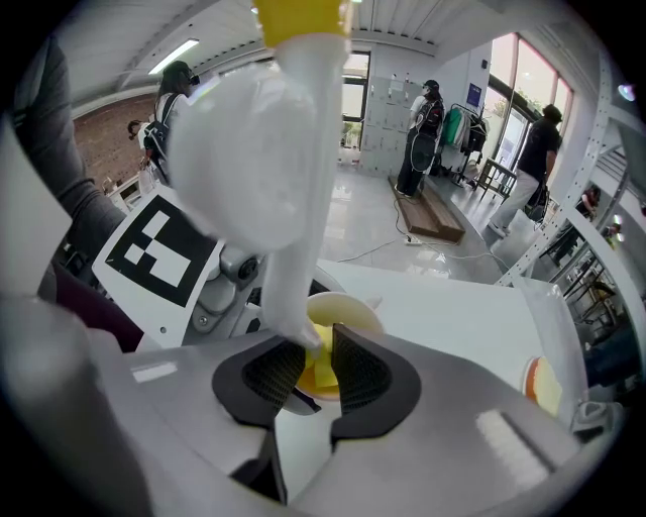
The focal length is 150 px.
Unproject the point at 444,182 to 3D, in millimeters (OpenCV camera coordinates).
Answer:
(2286, -1375, 2277)

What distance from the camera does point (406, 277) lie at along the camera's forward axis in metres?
0.258

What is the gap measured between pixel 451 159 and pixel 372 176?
169.5 centimetres

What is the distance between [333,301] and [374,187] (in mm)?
2585

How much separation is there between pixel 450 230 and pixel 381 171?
1.842 metres

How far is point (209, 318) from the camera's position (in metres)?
0.092

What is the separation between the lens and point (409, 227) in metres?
1.556

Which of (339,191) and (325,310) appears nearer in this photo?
(325,310)

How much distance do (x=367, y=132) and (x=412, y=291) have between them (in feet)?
10.253

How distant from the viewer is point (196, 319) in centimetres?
8.5

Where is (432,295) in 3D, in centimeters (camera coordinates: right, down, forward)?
(19.2, 7.3, 23.2)

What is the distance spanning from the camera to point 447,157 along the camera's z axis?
217.4cm

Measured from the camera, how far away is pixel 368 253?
1350 millimetres

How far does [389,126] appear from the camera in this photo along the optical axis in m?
2.115

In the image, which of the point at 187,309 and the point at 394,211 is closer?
the point at 187,309

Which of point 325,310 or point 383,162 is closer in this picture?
point 325,310

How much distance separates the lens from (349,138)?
2528 mm

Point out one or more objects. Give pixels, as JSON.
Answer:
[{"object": "white stem", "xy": [284, 193]}]
